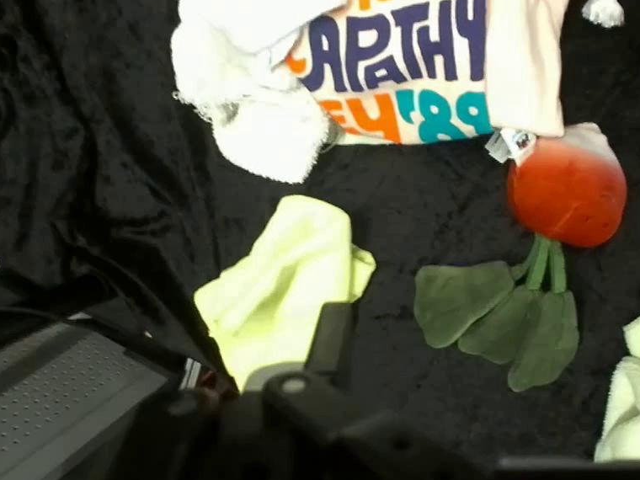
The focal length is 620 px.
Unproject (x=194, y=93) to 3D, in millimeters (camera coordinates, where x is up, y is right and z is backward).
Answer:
(111, -94, -484)

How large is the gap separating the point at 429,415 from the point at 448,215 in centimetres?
17.1

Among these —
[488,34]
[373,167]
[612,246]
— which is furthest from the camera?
[373,167]

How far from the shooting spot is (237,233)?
1.737 ft

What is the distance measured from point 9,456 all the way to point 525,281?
1100mm

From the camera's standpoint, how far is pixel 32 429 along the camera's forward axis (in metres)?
1.27

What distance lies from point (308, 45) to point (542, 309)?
0.23m

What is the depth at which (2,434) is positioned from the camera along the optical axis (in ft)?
4.04

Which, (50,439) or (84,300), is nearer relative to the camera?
(84,300)

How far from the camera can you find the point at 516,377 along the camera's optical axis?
418 millimetres

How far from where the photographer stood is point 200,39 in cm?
47.7

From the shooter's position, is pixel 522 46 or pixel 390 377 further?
pixel 390 377

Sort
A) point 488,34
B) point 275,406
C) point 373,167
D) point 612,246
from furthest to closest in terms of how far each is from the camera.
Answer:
point 373,167, point 612,246, point 488,34, point 275,406

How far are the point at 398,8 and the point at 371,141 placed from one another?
0.12 meters

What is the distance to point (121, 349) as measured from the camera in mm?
1606

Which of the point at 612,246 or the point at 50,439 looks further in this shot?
the point at 50,439

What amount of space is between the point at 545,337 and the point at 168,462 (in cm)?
35.5

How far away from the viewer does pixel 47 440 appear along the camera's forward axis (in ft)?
4.13

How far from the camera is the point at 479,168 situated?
0.45 metres

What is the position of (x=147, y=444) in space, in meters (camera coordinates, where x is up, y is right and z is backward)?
(-0.032, -0.027, -0.102)

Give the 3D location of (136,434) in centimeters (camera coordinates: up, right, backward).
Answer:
(-3.1, -2.9, -10.5)

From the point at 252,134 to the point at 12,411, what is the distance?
108.1 centimetres

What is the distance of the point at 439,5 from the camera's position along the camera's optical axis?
1.129 ft
